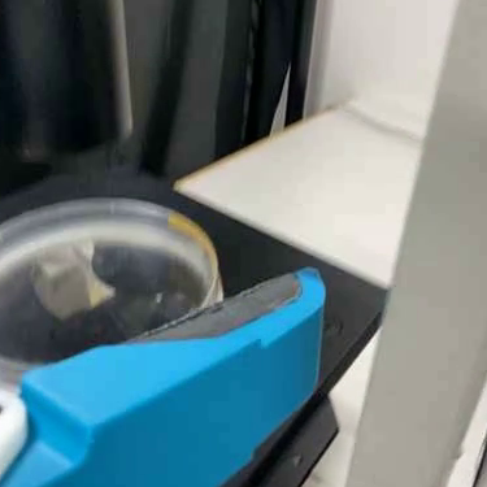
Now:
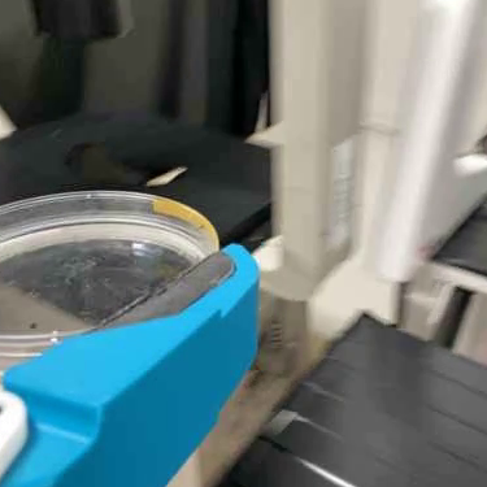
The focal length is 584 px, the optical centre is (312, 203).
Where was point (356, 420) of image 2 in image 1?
out of view
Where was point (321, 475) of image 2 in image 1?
out of view
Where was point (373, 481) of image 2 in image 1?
out of view
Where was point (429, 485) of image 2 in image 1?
out of view
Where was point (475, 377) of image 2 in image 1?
out of view
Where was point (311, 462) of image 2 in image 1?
out of view
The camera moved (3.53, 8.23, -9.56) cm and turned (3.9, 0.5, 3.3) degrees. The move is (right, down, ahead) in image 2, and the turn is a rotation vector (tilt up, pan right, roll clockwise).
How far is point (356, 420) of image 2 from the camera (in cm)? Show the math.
Match in image 1: out of view, so can't triangulate
Depth ≈ 21.0 cm
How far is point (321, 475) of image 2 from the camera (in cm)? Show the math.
Match in image 1: out of view, so can't triangulate
Depth ≈ 18.9 cm
